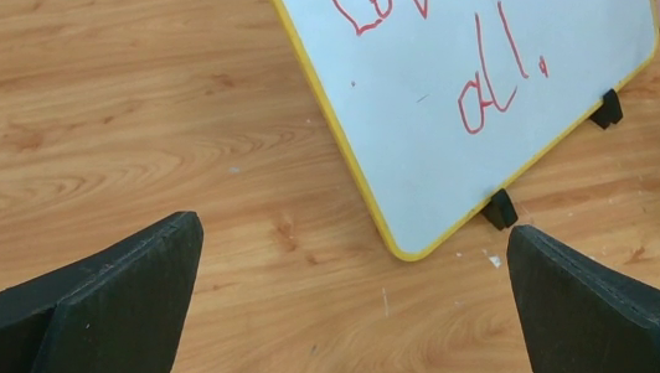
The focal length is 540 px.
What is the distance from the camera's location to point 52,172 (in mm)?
477

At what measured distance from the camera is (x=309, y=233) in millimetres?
437

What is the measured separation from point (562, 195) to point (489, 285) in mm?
109

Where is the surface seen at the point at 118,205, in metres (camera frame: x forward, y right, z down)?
(0.458, -0.177, 0.015)

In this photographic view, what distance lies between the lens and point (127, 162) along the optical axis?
18.89 inches

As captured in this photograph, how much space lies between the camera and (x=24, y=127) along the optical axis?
505 millimetres

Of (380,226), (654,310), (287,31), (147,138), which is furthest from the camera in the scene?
(147,138)

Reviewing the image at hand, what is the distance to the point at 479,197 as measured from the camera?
41.0 centimetres

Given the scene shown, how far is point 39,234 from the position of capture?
0.45 metres

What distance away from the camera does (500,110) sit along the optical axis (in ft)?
1.32

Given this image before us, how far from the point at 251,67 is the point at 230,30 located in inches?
2.40

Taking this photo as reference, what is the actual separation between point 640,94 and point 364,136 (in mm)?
325

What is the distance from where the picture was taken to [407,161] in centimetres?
36.8

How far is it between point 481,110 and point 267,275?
8.11 inches

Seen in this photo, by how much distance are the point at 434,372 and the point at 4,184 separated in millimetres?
390

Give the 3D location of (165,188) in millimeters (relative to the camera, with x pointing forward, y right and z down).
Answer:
(464, -140, 2)

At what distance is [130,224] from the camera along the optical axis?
44.8cm

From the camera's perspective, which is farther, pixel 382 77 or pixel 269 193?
pixel 269 193

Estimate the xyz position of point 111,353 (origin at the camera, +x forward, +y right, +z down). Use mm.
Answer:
(100, -39, 30)

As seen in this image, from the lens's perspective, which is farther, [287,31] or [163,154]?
[163,154]

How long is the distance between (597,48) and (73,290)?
46.6cm

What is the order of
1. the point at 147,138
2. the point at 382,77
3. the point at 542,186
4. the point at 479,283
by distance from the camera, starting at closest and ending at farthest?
the point at 382,77
the point at 479,283
the point at 542,186
the point at 147,138
